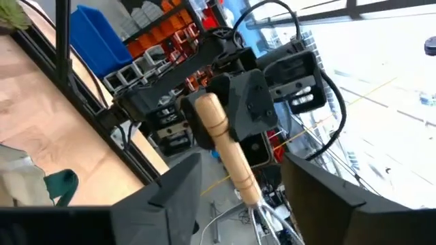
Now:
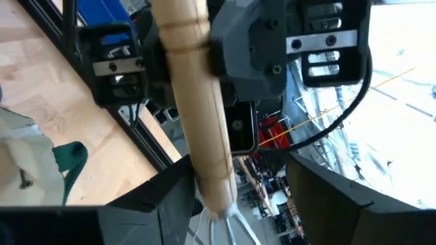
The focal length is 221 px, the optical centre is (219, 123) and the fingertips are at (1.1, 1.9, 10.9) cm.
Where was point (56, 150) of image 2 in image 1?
[47, 179]
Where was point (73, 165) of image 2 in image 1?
[64, 192]
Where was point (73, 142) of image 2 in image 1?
[64, 170]
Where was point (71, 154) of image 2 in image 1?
[62, 181]
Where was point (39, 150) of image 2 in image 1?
[31, 180]
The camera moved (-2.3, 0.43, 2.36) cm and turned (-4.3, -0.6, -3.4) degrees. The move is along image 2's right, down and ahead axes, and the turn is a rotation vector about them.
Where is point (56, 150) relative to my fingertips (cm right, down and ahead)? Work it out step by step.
Match in image 1: (47, 179)
Lens distortion: small
Without the rotation = (47, 179) rotated by (4.3, 0.6, 3.4) degrees = (51, 151)
Disparity in x = 51 − 56 = -5 px, too small to triangulate
Depth ≈ 21.5 cm
Right of the camera ≈ -16.1 cm
Down from the camera ≈ 2.7 cm
Offset = (right, down, depth) − fingertips = (-16.1, 2.7, 21.5) − (1.1, 1.9, 10.9) = (-17.2, 0.8, 10.6) cm
Between the fingers? no
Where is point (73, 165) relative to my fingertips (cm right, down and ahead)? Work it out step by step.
Match in image 1: (64, 192)
Lens distortion: small
Without the rotation = (64, 192) rotated by (4.3, 0.6, 3.4) degrees = (67, 165)
Disparity in x = 67 − 73 = -6 px, too small to triangulate
Depth ≈ 23.1 cm
Right of the camera = (x − centre x) × depth ÷ focal length = (73 − 219) × 23.1 ÷ 221 = -15.3 cm
Down from the camera = (y − centre y) × depth ÷ focal length = (165 − 123) × 23.1 ÷ 221 = 4.4 cm
Offset = (right, down, depth) − fingertips = (-15.3, 4.4, 23.1) − (1.1, 1.9, 10.9) = (-16.4, 2.5, 12.2) cm
Between the fingers? no
